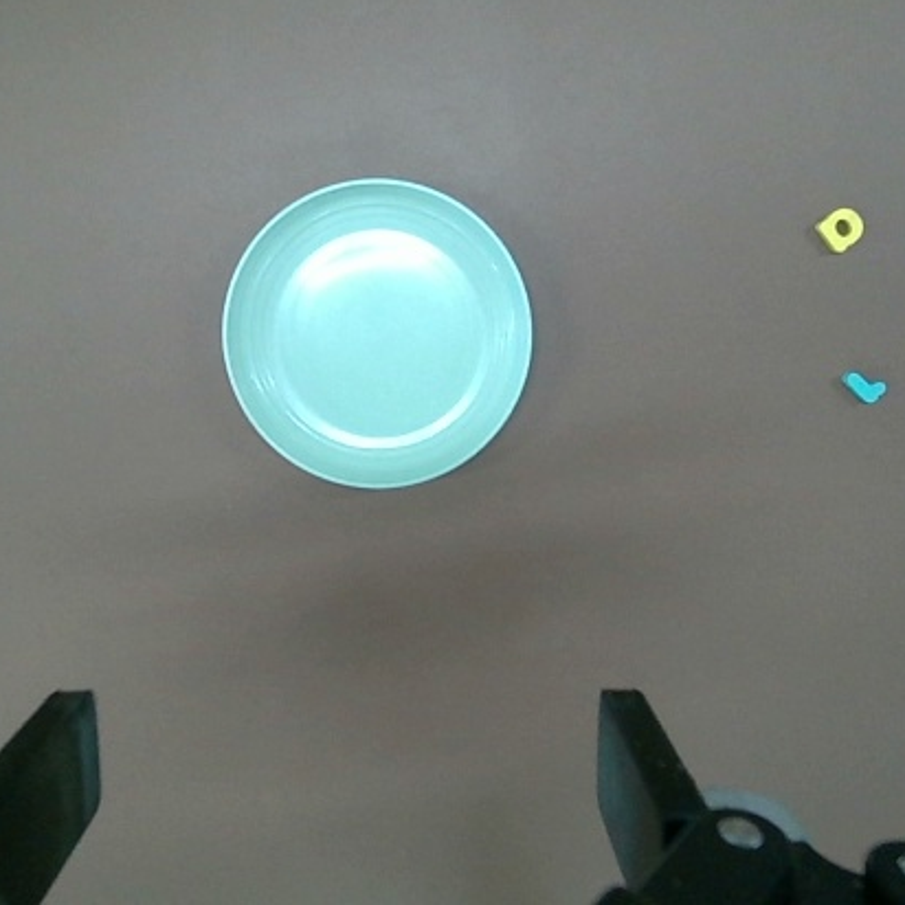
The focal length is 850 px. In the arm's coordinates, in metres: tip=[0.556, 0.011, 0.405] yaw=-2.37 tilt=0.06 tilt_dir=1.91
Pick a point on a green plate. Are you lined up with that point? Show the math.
Green plate: at (376, 321)
Going straight down, the gripper lands at: (403, 396)
Error right in the picture ≈ -0.017 m
Error up in the picture ≈ 0.050 m
Picture right, in the arm's axes = (cos(yaw), sin(yaw)) = (cos(-2.37), sin(-2.37)) = (-0.717, -0.697)
Picture up, in the arm's axes = (-sin(yaw), cos(yaw)) = (0.697, -0.717)
Move = error right × picture right + error up × picture up = -0.017 × (-0.717, -0.697) + 0.050 × (0.697, -0.717) = (0.047, -0.024) m
Target = tip + move = (0.556, 0.011) + (0.047, -0.024) = (0.603, -0.013) m
Distance to move = √(0.047² + (-0.024)²) = 0.053 m
Lined up (within 0.02 m)? 0.053 ≥ 0.02, so no
